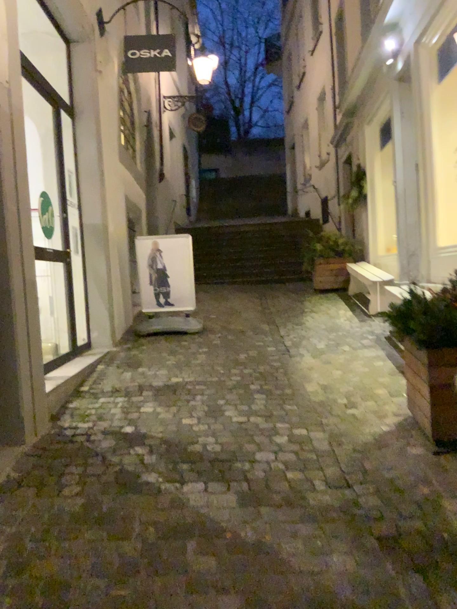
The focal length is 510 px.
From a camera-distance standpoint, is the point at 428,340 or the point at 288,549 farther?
the point at 428,340

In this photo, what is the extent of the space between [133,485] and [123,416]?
3.03ft

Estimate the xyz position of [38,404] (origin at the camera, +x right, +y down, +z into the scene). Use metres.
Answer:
(-1.12, 0.63, 3.00)

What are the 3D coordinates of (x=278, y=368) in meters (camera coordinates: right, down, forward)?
(0.43, 0.60, 4.29)

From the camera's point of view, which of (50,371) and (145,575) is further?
(50,371)

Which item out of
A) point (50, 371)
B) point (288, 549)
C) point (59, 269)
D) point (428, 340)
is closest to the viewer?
point (288, 549)

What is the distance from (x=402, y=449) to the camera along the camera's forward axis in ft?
8.71

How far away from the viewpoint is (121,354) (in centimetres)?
486

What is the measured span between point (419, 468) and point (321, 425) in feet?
2.35

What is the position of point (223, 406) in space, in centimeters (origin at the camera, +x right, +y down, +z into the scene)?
(-3, 74, 345)

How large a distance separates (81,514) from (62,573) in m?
0.38

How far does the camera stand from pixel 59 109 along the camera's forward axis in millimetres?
4605

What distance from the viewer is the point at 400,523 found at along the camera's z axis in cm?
206

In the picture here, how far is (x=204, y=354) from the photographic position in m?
4.82

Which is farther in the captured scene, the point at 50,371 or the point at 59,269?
the point at 59,269

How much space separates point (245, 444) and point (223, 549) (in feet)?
3.06

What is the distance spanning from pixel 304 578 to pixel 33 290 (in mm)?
2166

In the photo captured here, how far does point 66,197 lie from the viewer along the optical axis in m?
4.70

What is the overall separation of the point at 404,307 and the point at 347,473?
35.8 inches

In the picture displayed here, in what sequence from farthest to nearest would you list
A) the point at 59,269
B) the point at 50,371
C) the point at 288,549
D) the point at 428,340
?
the point at 59,269 > the point at 50,371 > the point at 428,340 > the point at 288,549

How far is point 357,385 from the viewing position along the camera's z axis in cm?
370

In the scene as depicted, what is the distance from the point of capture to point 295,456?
269cm

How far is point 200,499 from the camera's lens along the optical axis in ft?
7.48
